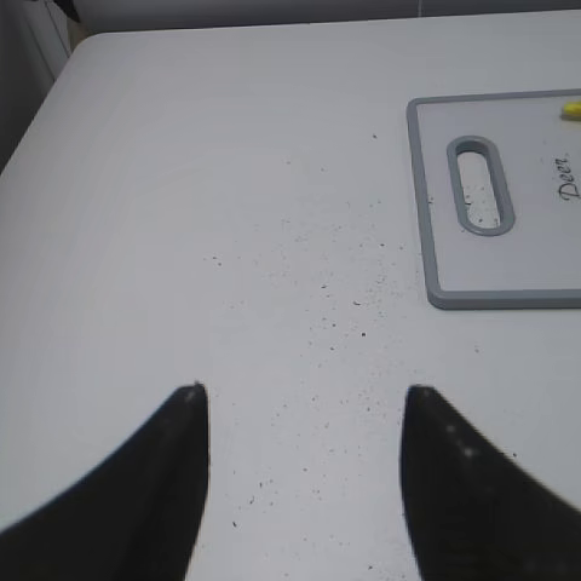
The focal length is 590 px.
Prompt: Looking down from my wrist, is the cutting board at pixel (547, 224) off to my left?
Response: no

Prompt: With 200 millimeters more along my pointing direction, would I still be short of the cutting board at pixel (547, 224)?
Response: yes

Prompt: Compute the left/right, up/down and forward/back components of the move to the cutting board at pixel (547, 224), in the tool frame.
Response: right by 177 millimeters, then down by 44 millimeters, then forward by 311 millimeters

